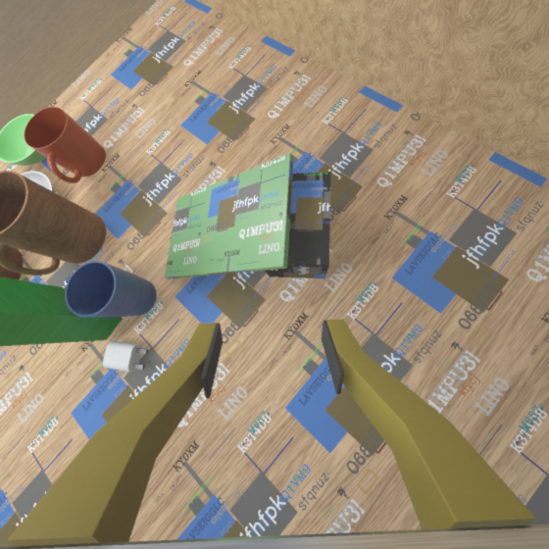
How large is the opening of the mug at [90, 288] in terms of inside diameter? 67 mm
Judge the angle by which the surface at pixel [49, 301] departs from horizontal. 90 degrees
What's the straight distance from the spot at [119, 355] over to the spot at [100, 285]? 106 mm
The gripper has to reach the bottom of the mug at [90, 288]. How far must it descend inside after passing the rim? 90 mm
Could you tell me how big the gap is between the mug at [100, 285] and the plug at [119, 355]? 40 mm
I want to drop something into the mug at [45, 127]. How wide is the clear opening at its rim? 79 mm
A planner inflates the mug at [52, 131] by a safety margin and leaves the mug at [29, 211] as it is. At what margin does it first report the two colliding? 40 mm
